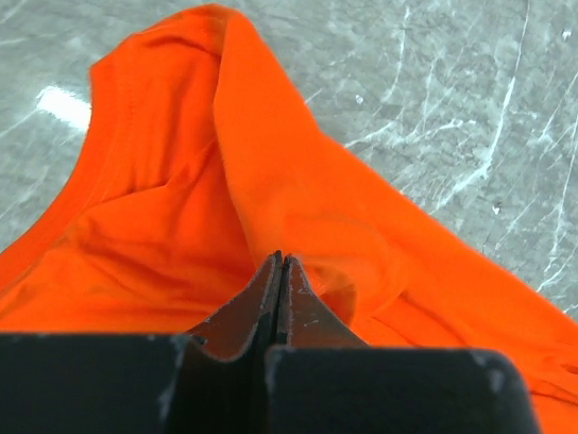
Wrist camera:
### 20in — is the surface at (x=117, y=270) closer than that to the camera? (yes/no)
yes

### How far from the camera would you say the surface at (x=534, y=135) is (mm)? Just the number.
406

